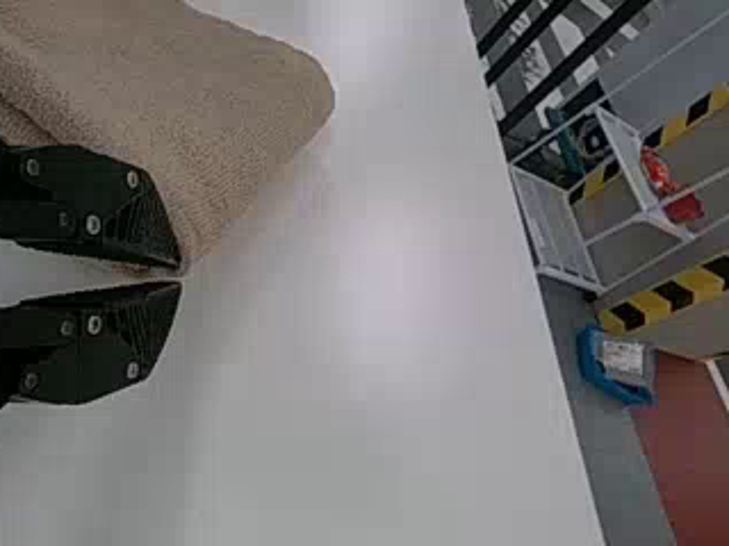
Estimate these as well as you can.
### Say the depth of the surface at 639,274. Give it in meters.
2.002 m

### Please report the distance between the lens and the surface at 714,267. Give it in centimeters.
179.7 cm

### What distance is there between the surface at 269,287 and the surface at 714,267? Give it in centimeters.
200.3 cm

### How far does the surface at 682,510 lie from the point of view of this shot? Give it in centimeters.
180.7 cm

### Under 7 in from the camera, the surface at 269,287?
no

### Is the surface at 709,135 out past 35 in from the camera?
yes

